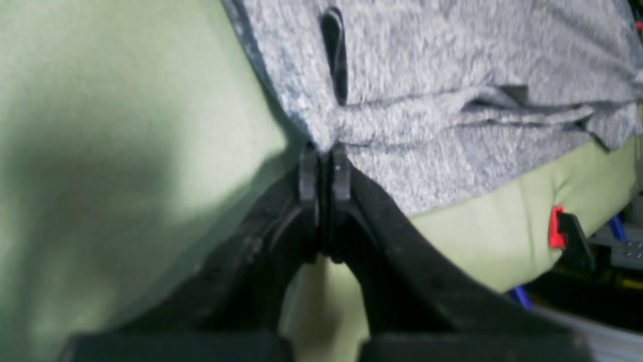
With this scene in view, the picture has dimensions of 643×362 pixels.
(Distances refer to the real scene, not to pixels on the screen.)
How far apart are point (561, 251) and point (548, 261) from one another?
0.024 metres

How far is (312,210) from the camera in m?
0.088

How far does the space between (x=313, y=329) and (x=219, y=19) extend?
13.2cm

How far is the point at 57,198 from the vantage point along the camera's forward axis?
81mm

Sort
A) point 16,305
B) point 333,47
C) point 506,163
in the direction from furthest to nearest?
1. point 506,163
2. point 333,47
3. point 16,305

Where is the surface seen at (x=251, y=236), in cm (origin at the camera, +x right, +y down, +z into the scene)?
(-2.0, 1.4, 7.3)

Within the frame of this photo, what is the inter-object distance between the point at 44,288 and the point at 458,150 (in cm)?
18.4

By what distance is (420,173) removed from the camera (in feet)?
0.462

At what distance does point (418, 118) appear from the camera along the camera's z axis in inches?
5.20

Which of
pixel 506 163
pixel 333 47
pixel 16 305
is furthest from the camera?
pixel 506 163

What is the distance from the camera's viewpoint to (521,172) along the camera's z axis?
19.3 centimetres

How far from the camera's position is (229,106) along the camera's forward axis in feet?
0.338

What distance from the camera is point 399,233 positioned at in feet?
0.240

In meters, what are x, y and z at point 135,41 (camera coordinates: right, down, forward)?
(-0.063, -0.047, 0.089)

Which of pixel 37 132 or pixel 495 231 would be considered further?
pixel 495 231

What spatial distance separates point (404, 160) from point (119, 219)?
11.9cm

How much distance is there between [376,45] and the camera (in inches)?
4.73

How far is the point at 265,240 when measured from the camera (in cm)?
7.3

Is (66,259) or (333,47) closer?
(66,259)

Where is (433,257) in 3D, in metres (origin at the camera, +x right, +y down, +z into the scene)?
(0.025, 0.018, 0.065)

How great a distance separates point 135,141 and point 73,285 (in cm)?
4.9

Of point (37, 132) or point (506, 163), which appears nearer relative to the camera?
point (37, 132)
